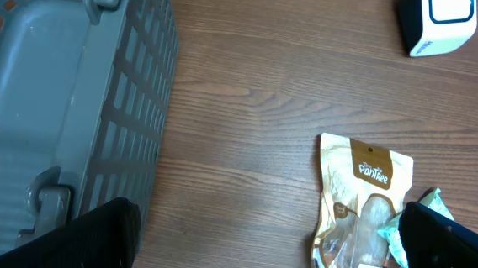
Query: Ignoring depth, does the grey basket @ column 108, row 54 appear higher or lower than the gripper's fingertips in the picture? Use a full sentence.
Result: In the picture, the grey basket @ column 108, row 54 appears higher than the gripper's fingertips.
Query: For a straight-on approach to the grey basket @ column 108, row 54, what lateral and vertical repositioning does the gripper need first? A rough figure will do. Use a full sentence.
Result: Before approaching the grey basket, the arm must first move 9 cm to the left and 4 cm up.
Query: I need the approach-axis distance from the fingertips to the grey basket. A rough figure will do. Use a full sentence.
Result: Depth-wise, along the approach, the grey basket lies in front of the fingers by 8 cm.
